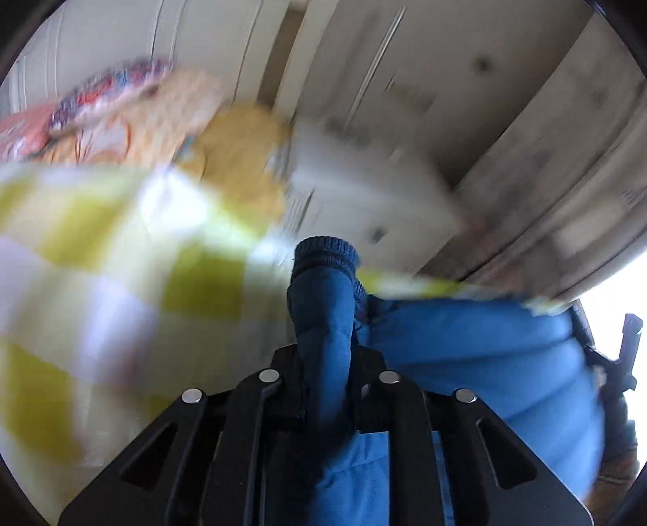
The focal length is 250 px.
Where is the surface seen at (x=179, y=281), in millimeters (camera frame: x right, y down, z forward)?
(-97, 9, 147)

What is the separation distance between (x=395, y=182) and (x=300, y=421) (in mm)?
664

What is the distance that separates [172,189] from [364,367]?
0.559ft

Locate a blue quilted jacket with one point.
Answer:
[485,356]

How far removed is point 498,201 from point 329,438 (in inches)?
32.83

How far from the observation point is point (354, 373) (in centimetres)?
8.4

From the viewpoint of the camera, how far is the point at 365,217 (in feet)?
2.001

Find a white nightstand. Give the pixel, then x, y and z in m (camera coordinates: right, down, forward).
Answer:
[364,194], at (0.091, -0.168, 0.552)

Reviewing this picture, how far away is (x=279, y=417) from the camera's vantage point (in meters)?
0.062

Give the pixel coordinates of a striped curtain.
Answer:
(566, 182)

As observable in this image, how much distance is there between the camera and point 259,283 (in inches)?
6.84

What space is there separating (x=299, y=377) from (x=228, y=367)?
0.261ft

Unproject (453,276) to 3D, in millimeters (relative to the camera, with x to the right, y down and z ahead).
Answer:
(463, 31, 818)

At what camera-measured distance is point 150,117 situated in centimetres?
34.8

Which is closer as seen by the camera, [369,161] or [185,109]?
[185,109]

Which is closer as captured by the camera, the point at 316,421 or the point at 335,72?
the point at 316,421

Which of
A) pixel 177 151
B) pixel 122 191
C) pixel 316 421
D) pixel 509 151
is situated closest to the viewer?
pixel 316 421

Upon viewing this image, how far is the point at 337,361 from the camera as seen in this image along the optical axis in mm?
82

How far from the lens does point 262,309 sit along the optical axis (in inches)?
6.44

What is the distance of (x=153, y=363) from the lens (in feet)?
0.377
